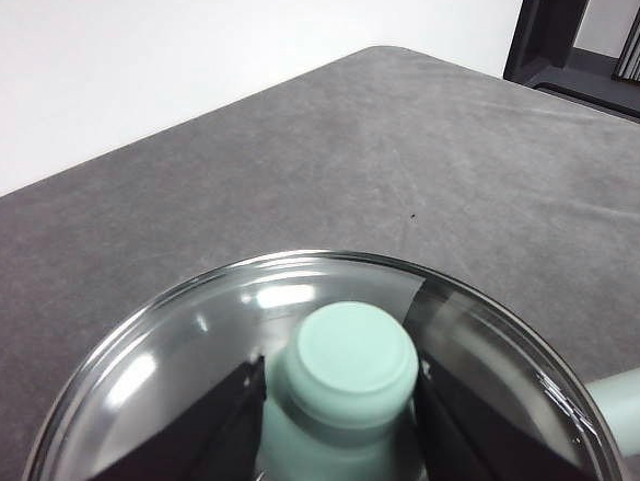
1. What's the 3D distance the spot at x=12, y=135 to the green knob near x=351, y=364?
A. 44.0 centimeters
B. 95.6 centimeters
A
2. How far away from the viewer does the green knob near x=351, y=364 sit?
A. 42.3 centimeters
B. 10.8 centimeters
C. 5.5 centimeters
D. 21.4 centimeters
B
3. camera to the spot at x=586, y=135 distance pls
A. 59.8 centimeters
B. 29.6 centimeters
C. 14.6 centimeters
A
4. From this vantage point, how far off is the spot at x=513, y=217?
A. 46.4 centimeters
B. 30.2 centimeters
A
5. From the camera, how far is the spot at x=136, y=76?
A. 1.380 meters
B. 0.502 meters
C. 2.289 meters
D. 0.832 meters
B
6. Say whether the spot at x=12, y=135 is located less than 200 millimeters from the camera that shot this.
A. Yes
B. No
B
